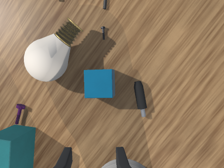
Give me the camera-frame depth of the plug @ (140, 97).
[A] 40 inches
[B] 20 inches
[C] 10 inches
C

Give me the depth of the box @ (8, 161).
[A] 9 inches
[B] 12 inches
A

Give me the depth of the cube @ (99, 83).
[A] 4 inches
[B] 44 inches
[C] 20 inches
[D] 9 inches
D

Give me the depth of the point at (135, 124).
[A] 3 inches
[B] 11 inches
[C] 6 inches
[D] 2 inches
B

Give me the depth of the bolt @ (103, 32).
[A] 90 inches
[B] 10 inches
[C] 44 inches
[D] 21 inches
B

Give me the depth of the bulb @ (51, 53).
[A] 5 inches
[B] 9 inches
B

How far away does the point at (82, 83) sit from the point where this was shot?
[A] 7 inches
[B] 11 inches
B

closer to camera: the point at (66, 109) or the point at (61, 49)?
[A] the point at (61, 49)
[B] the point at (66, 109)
A

